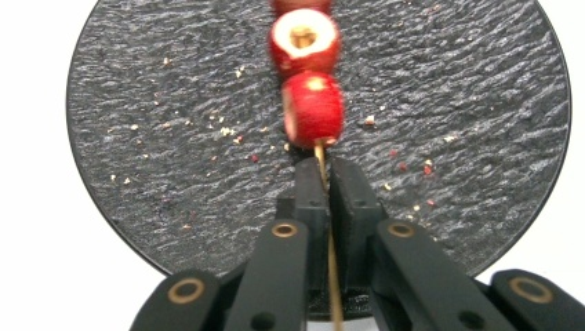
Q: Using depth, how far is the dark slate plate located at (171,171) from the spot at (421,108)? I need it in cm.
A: Somewhere around 10.9 cm.
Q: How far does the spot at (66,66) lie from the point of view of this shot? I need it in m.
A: Maybe 0.155 m.
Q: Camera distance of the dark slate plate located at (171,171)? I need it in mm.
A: Roughly 117 mm from the viewpoint.
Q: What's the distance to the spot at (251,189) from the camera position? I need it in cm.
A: Approximately 11.8 cm.
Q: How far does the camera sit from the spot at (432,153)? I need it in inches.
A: The spot at (432,153) sits about 4.8 in away.
